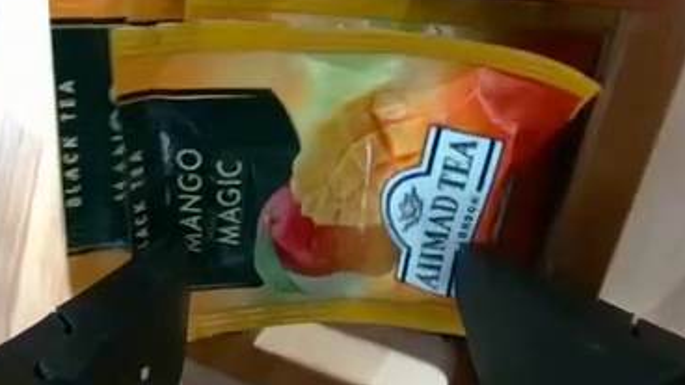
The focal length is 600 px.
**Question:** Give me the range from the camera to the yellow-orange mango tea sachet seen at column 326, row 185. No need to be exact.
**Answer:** Approx. 10 centimeters.

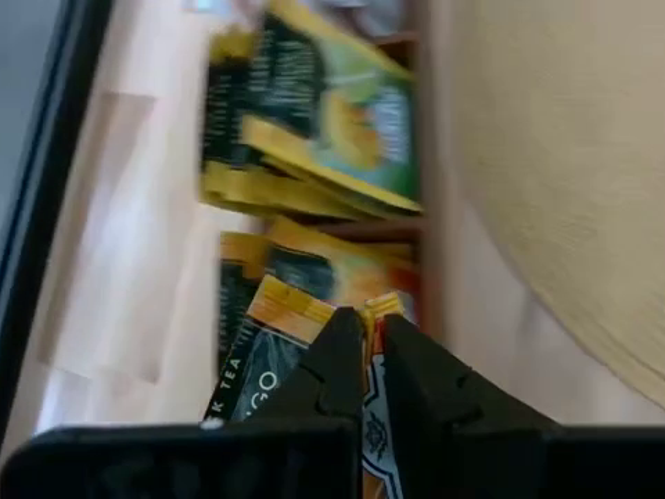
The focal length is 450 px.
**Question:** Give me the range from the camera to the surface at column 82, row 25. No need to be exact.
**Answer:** Approx. 28 centimeters.

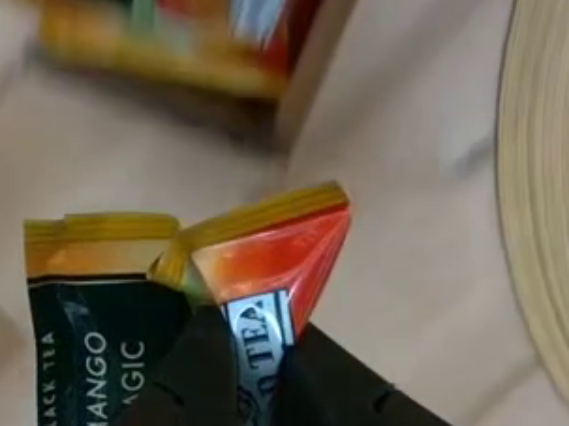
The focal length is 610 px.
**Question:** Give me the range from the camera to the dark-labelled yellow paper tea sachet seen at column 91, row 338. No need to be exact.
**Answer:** Approx. 11 centimeters.

